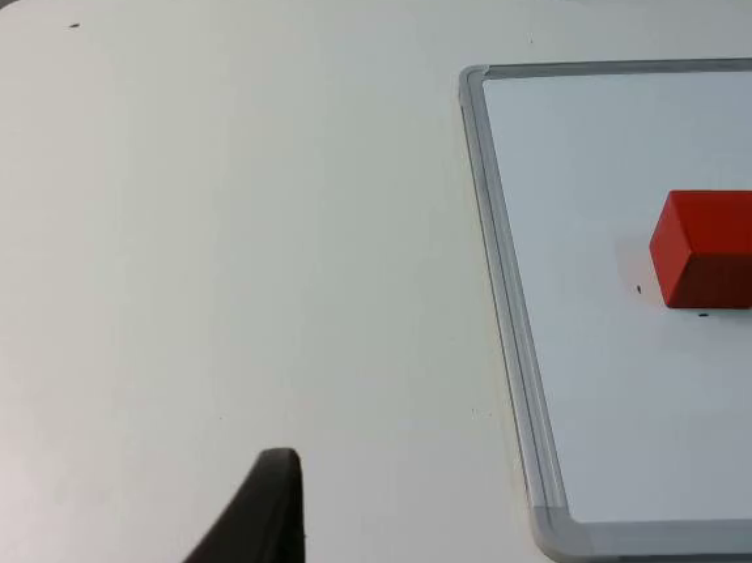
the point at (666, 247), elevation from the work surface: 3.6 centimetres
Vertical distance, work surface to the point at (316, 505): 0.0 centimetres
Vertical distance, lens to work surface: 38.3 centimetres
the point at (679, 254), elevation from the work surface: 4.7 centimetres
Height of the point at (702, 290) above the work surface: 2.7 centimetres
